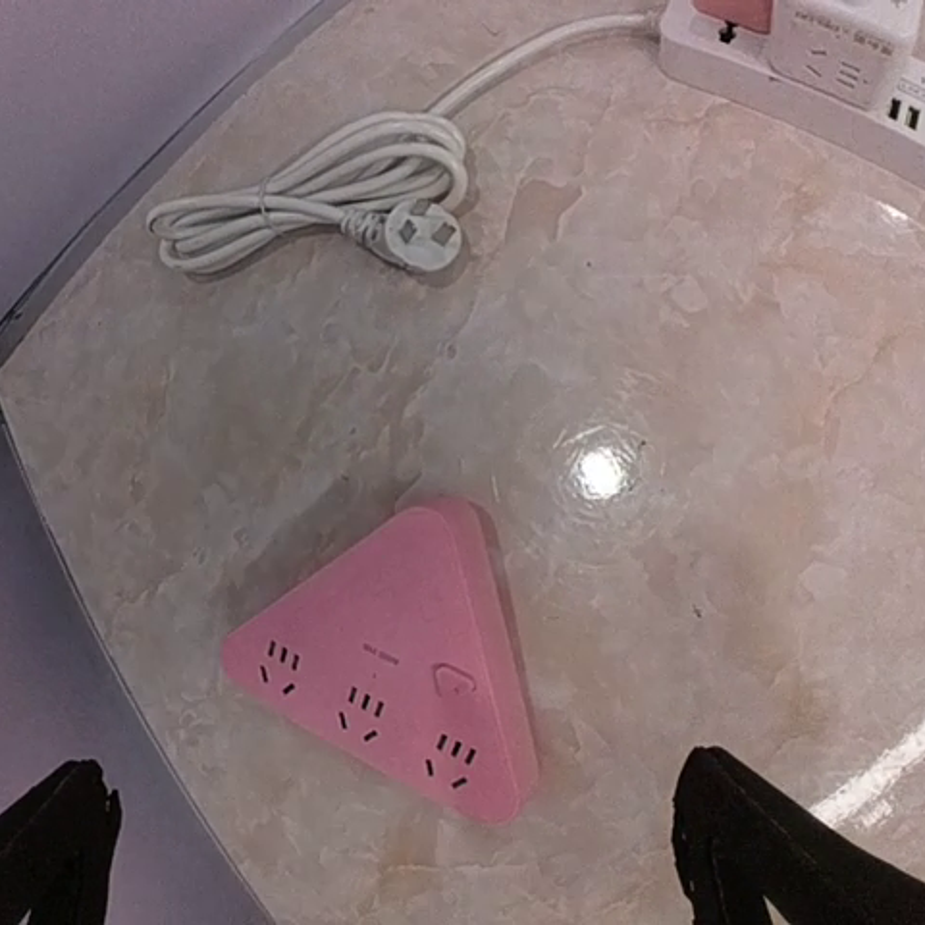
Checking alignment with the white plug at [841, 47]: does the arm go left or right? right
Distance the end effector must still advance to come level with the pink triangular power strip at [384, 656]? (Unit: meters) Roughly is fine. 0.14
please estimate depth for the white plug at [841, 47]
(Unit: meters) Roughly is fine. 0.18
